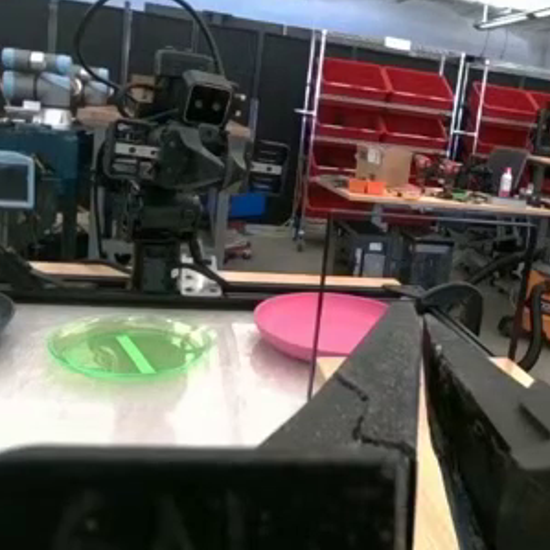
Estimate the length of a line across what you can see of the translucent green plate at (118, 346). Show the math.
True size ~ 14.7 cm
Edge pixels: (48, 347), (208, 347)
Size in pixels = 208 - 48 = 160 px
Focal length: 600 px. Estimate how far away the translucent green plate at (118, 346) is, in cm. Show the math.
Depth = focal length * true size / size in pixels = 600 * 14.7 / 160 = 55.1 cm
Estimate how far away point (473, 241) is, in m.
3.708
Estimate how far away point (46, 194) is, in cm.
247.2
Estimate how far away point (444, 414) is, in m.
0.086
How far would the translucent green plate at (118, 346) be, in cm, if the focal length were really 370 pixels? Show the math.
Depth = focal length * true size / size in pixels = 370 * 14.7 / 160 = 34.0 cm
